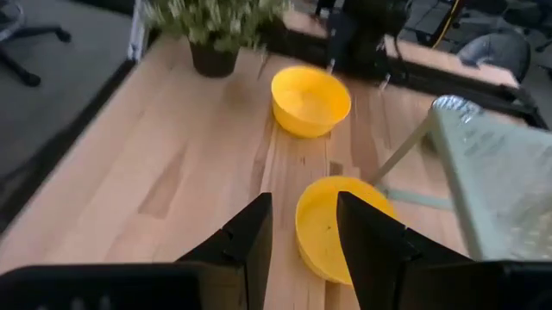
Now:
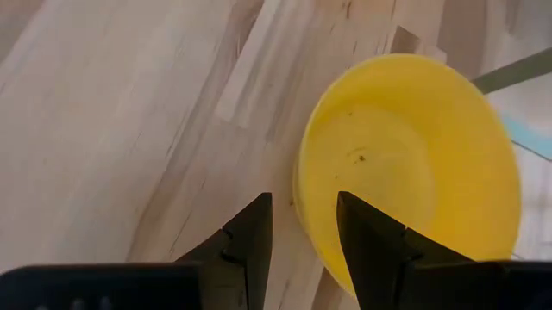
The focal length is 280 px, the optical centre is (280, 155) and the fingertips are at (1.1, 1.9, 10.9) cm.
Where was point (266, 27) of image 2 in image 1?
[268, 175]
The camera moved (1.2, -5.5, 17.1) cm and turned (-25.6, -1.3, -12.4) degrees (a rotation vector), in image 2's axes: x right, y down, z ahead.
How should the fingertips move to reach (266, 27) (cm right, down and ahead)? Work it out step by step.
In image 1: (268, 175)
Lens distortion: small, but there's too little parallax to triangulate reliably
Depth by eye: about 16.8 cm
Right of the camera = (x - centre x) * depth / focal length = (266 - 280) * 16.8 / 280 = -0.8 cm
Down from the camera = (y - centre y) * depth / focal length = (27 - 155) * 16.8 / 280 = -7.7 cm
Offset = (right, down, depth) - fingertips = (-0.8, -7.7, 16.8) - (1.1, 1.9, 10.9) = (-1.9, -9.6, 5.9) cm
Between the fingers? no
